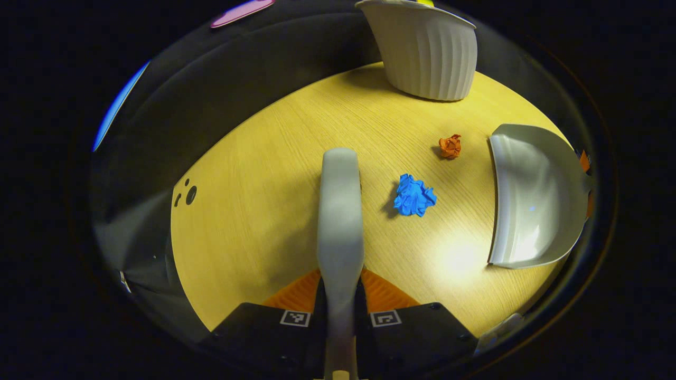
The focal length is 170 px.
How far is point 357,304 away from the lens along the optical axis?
0.09 metres

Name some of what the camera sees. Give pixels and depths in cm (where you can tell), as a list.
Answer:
- table (253, 211): 22.0 cm
- broom (340, 211)

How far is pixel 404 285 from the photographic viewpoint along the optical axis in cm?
14.7

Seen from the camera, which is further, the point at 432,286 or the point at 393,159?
the point at 393,159

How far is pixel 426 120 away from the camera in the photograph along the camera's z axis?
0.23m

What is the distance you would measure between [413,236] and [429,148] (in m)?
0.14

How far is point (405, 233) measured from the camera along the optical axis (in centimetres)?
17.1

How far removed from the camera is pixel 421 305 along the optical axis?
0.224 ft

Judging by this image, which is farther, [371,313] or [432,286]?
[432,286]

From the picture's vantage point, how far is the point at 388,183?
19.7 cm

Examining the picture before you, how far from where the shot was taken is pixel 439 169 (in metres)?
0.19

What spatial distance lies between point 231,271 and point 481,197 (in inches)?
14.60

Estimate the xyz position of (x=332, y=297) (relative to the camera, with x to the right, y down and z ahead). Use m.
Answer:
(-0.003, 0.083, 0.096)

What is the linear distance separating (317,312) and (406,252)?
0.404 ft

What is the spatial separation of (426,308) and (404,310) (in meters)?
0.01

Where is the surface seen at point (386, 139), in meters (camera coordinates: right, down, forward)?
(0.071, -0.088, 0.225)

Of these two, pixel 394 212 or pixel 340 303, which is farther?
pixel 394 212

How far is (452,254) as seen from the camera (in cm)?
14.7
